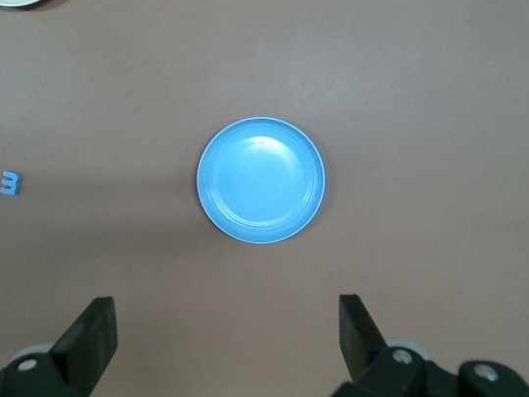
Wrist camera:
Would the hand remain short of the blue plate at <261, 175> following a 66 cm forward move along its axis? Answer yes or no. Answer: no
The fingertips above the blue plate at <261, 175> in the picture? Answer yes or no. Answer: no
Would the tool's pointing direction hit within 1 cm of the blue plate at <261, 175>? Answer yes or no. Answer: no
